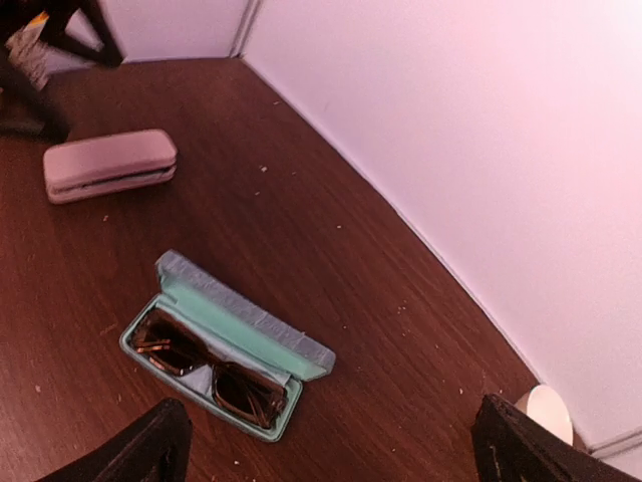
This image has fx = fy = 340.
range delta pixel column 407, row 159 minus pixel column 315, row 442: 28 centimeters
deeper of pixel column 236, row 341 and pixel column 328, row 177: pixel column 328, row 177
camera-to-pixel column 251, row 326 distance: 24 centimeters
pixel column 525, row 455 camera depth: 6 centimeters
measured distance pixel column 407, row 159 to pixel column 251, row 326: 42 centimeters
pixel column 248, row 287 camera distance: 35 centimeters
Euclidean distance pixel column 525, row 455 to pixel column 315, row 442: 26 centimeters
measured distance pixel column 328, row 177 to pixel column 248, row 287: 25 centimeters
